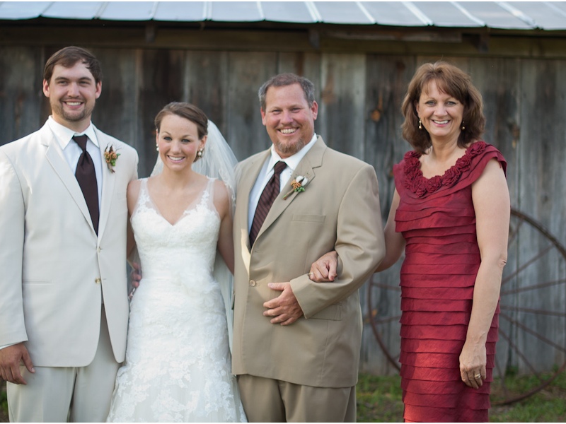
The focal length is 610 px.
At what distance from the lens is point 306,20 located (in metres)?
4.92

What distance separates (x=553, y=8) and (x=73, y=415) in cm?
536

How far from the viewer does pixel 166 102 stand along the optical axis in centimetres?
531

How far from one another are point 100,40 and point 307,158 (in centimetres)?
281

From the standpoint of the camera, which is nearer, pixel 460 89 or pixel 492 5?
pixel 460 89

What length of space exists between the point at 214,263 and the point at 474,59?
11.2 ft

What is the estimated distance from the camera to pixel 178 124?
3358 millimetres

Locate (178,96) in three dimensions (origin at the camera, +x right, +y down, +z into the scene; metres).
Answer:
(-0.92, -1.02, 5.34)

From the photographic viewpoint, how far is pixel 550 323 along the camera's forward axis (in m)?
5.73

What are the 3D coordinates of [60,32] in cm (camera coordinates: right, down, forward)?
(-191, -154, 517)

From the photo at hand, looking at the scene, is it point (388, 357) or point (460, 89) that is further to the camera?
point (388, 357)

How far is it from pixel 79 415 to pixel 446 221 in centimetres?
210

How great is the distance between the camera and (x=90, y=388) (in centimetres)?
308

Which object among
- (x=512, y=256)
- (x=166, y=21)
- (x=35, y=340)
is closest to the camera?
(x=35, y=340)

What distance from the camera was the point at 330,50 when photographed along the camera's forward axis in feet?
17.8

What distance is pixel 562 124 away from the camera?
18.7 ft

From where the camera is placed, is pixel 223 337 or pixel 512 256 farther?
pixel 512 256

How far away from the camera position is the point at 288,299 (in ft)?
10.0

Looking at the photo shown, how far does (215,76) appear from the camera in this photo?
5.35m

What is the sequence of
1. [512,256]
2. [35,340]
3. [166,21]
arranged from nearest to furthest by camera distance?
[35,340] → [166,21] → [512,256]

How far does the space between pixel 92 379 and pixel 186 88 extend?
2.97m

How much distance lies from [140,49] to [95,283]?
9.37 ft

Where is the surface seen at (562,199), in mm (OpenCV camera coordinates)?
(2604, -115, 5691)
